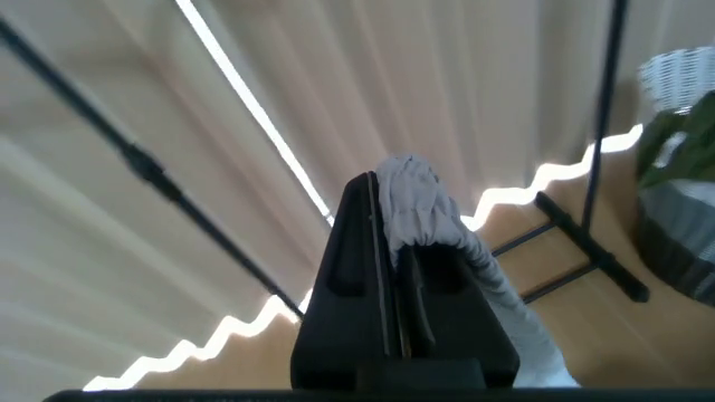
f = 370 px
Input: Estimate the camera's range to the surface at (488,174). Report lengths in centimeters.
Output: 120.8 cm.
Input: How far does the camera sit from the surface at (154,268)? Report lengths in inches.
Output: 41.7 in.
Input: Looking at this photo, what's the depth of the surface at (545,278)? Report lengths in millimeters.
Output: 1091 mm.
